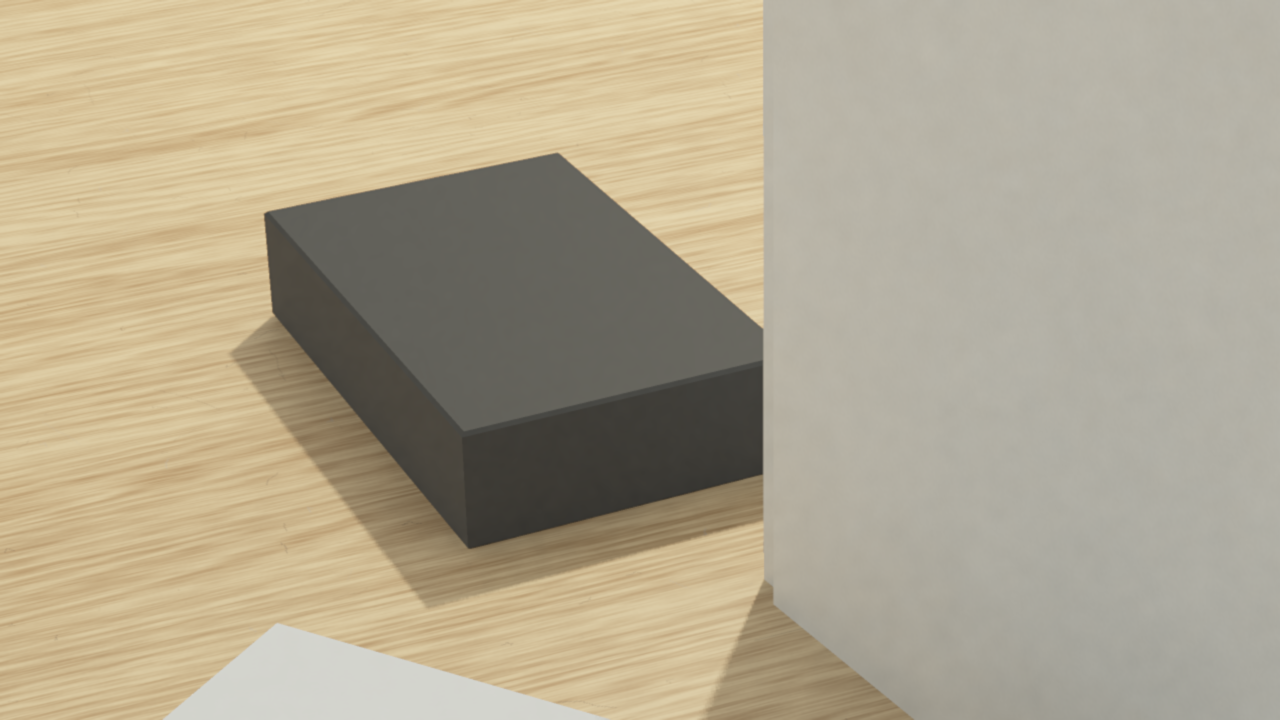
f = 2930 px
Query: depth of the box seen at (521, 345)
Reply in plain English.
Result: Maybe 61.2 centimeters.
Query: Depth of the point at (1044, 30) from the viewer? Reply in plain English.
Result: Roughly 44.7 centimeters.
Query: What's the length of the vector from the point at (1037, 404) to the box seen at (521, 345)? Reply in plain English.
Result: They're about 16.4 centimeters apart.
Query: So how far is the point at (1076, 482) from the point at (895, 411)? Reply in plain English.
Result: About 5.1 centimeters apart.
Query: Depth reading at the point at (1037, 404)? Reply in plain English.
Result: Somewhere near 47.4 centimeters.
